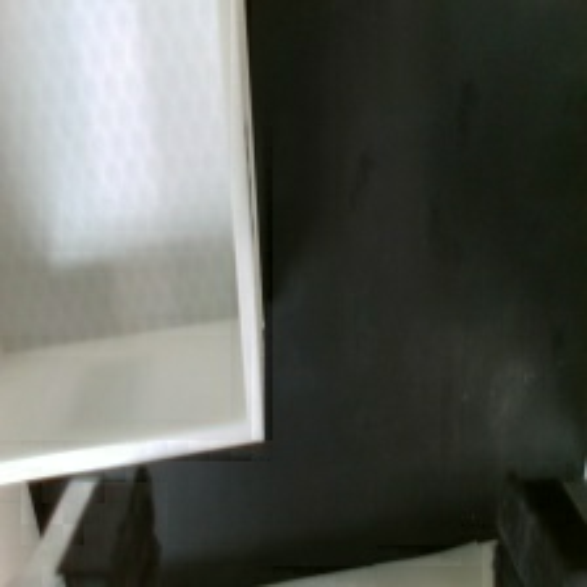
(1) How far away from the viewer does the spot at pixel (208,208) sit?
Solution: 15.3 centimetres
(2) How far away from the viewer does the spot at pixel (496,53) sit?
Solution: 14.9 centimetres
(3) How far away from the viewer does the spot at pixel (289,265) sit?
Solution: 16.2 centimetres
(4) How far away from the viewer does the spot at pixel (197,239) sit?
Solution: 15.6 centimetres
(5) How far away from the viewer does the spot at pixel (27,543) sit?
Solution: 18.3 centimetres
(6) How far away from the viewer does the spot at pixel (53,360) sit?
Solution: 15.6 centimetres
